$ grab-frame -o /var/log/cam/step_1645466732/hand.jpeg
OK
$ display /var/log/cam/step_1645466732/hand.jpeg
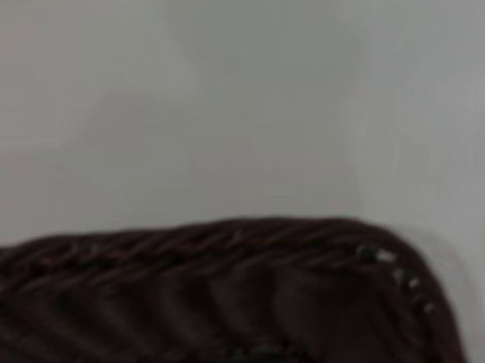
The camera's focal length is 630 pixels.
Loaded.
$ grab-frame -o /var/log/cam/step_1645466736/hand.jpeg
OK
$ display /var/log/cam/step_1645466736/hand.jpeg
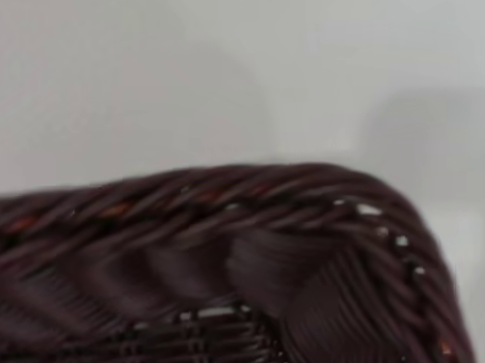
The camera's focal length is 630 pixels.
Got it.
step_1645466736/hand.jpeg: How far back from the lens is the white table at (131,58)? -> approximately 303 millimeters
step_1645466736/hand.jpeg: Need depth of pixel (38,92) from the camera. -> approximately 297 millimeters
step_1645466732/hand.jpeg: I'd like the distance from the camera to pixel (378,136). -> approximately 328 millimeters
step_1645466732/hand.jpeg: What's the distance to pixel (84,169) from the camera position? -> approximately 333 millimeters
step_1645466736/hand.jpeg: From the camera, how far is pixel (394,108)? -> approximately 307 millimeters
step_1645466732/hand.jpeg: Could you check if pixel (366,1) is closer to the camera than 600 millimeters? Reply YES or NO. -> YES
